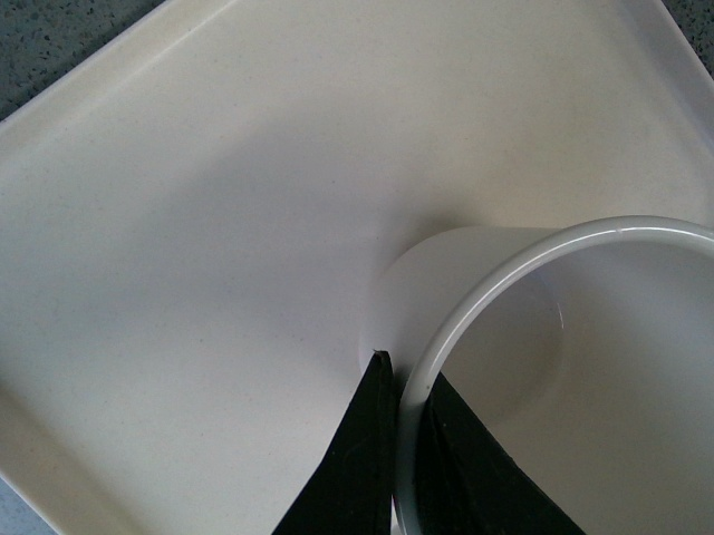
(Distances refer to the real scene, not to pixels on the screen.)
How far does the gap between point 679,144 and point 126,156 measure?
0.742ft

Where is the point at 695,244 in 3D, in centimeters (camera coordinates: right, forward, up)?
(6.3, 8.2, 0.6)

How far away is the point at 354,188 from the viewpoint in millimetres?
173

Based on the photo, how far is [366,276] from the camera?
17.3 centimetres

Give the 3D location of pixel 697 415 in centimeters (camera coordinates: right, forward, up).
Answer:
(9.4, 12.1, -3.9)

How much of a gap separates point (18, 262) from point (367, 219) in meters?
0.127

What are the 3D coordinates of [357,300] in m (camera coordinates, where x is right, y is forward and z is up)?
(0.001, 0.173, -0.010)

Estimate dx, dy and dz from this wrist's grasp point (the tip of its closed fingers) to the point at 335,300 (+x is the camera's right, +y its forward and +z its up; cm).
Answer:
(-1.7, 7.0, 1.1)

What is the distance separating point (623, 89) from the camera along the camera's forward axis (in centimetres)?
18.7

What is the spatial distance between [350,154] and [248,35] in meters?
0.059

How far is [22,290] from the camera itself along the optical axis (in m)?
0.158

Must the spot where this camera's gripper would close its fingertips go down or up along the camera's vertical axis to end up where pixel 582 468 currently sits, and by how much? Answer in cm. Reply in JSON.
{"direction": "down", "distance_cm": 4.0}

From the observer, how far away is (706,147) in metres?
0.192

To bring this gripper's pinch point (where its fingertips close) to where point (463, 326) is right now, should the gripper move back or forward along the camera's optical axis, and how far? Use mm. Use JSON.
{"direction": "back", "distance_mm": 25}

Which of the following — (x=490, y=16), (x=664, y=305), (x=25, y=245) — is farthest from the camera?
(x=490, y=16)

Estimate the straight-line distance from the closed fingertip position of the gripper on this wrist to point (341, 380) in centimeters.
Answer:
7.4

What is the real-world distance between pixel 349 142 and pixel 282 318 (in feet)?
0.238

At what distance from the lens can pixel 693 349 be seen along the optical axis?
0.122 meters

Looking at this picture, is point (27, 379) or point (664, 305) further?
point (27, 379)

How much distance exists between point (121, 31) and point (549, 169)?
0.570ft

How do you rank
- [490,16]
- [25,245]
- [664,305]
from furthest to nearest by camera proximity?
1. [490,16]
2. [25,245]
3. [664,305]

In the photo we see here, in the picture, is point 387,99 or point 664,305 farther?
point 387,99

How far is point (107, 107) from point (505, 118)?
153mm

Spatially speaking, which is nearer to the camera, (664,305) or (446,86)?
(664,305)

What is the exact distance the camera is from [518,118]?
7.13 inches

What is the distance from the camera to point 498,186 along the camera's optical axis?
18.0cm

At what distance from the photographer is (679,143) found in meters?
0.190
